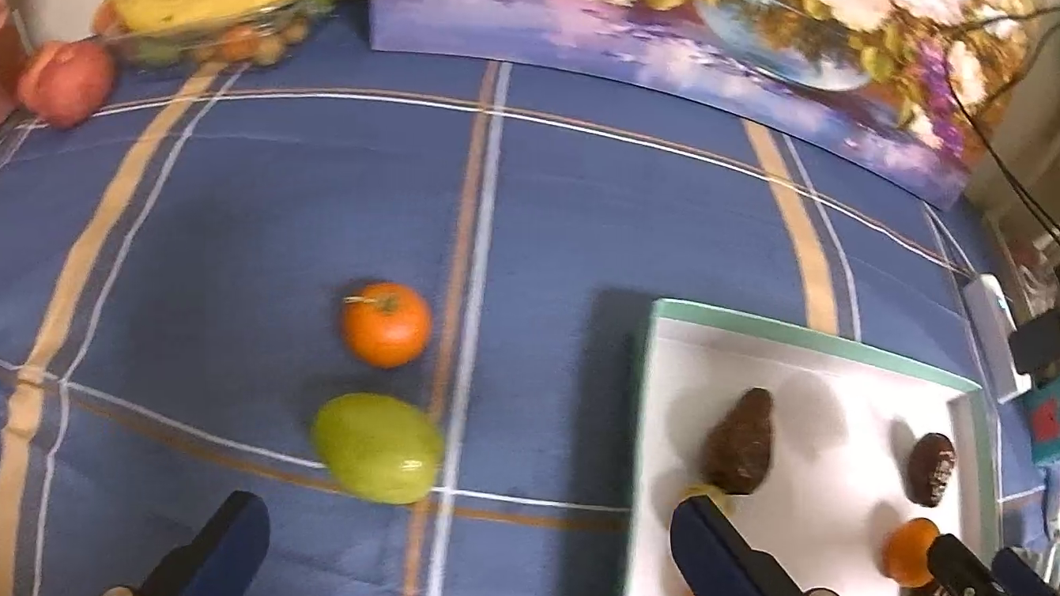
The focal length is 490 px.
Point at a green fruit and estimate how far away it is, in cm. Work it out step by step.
Position in the image: (380, 447)
Endpoints: (312, 428), (438, 466)
Span in the image = √((438 − 312)² + (466 − 428)²) = 132 px
Physical span ≈ 4.8 cm
Depth = focal length × physical span / span in the image = 490 × 4.8 / 132 = 17.8 cm
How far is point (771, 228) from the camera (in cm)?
25.5
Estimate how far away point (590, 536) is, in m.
0.186
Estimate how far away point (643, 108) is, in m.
0.297
